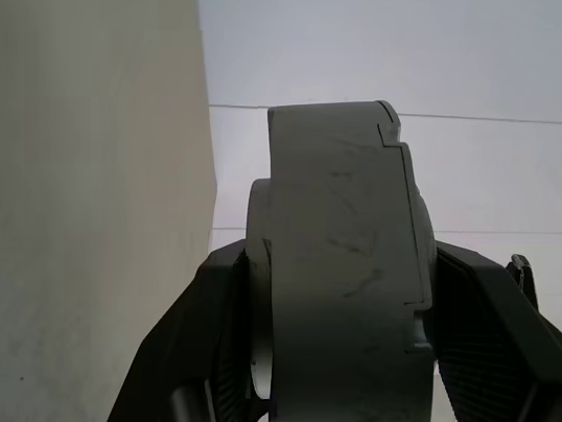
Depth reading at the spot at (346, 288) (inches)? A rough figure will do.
About 3 inches
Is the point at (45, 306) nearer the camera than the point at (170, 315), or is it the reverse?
The point at (170, 315)
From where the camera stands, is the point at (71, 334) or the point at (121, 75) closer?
The point at (71, 334)
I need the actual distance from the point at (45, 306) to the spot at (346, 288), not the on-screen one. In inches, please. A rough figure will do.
About 6 inches
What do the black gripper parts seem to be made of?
They seem to be made of plastic.
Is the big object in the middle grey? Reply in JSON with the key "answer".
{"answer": "yes"}
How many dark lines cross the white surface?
Two dark lines cross the white surface.
